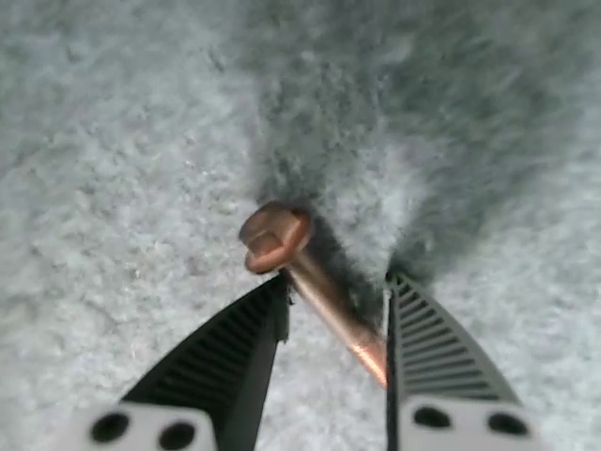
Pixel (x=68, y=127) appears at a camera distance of 10cm.
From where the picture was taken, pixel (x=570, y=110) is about 8cm away.
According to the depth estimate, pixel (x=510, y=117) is 9cm from the camera.
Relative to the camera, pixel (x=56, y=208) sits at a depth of 11cm.
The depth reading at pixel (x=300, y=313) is 12cm.
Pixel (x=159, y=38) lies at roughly 9cm from the camera.
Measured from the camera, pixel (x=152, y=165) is 10cm away.
